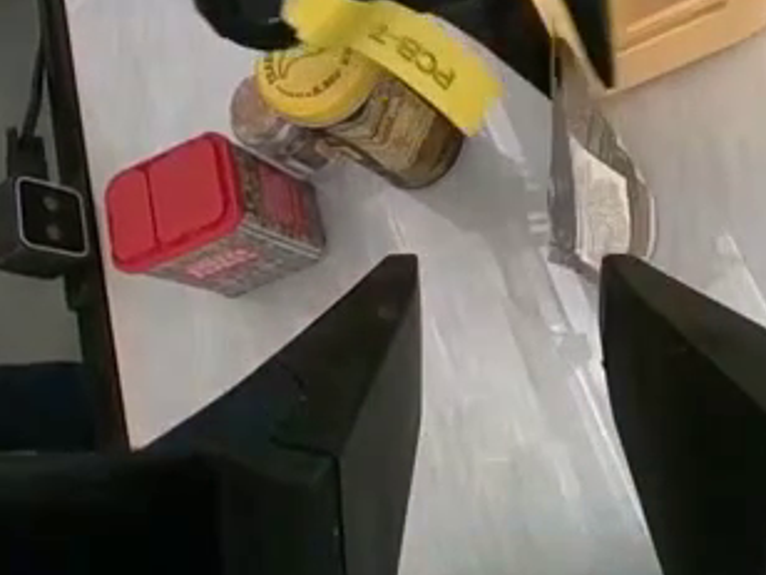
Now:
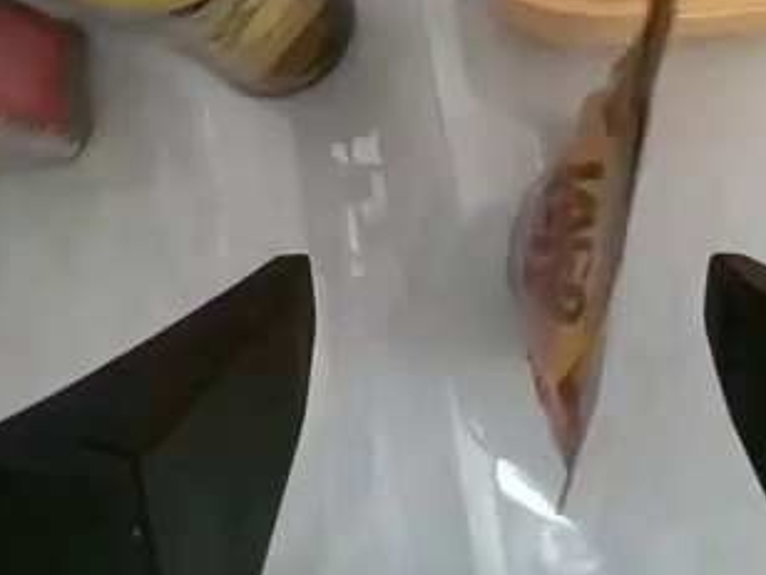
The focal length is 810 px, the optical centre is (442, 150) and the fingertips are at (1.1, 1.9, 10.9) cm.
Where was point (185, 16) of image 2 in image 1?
[352, 121]
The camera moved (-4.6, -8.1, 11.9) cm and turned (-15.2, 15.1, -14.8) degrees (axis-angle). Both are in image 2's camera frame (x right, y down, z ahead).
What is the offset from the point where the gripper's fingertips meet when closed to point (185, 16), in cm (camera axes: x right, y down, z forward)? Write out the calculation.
Match in image 1: (352, 121)
Lens distortion: small
Without the rotation = (352, 121) rotated by (15.2, -15.1, 14.8) degrees = (156, -165)
Disparity in y = -165 − 16 = -181 px
Pixels from centre = -165 − 150 = -315 px
Depth = (focal length × move down − pixels from centre × move ahead) / disparity = (810 × (-8.1) − (-315) × 11.9) / (-181) = (-6561 − (-3748.5)) / (-181) = -2812.5 / (-181) = 15.5 cm
Right of the camera = (x − centre x) × depth / focal length = (185 − 442) × 15.5 / 810 = -4.9 cm
Down from the camera = (y − centre y) × depth / focal length = (16 − 150) × 15.5 / 810 = -2.6 cm
From the fingertips = (right, down, depth) − fingertips = (-4.9, -2.6, 15.5) − (1.1, 1.9, 10.9) = (-6.0, -4.5, 4.6) cm
Between the fingers? no
